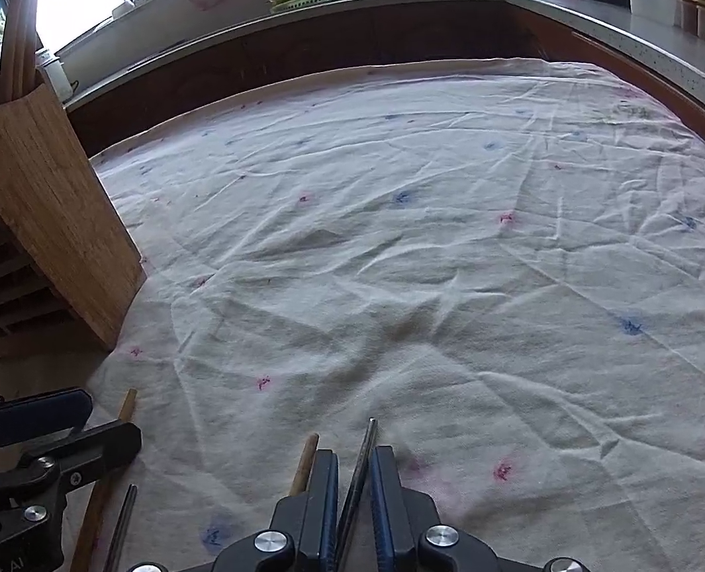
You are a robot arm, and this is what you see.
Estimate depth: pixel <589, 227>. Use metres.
0.177 m.
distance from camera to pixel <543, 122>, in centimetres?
26.7 cm.
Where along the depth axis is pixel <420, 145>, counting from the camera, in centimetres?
26.0 cm.
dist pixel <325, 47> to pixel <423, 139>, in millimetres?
935 mm.
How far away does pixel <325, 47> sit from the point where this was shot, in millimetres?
999 mm.
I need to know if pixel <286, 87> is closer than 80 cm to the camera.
Yep.
